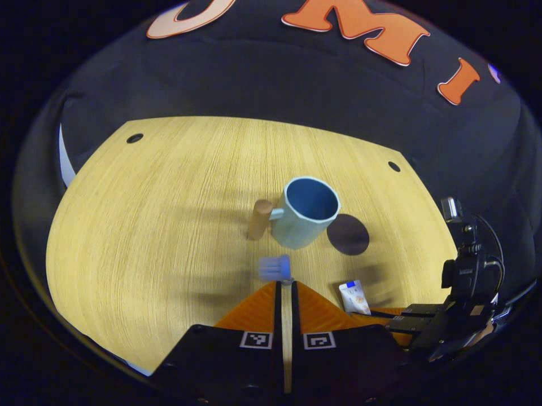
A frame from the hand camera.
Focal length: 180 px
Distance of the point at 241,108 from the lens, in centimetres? Roughly 50.1cm.
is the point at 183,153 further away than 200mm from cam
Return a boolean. True
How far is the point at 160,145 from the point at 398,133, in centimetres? Roughly 84.1cm.
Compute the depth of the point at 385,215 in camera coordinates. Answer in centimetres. Roughly 36.7cm.
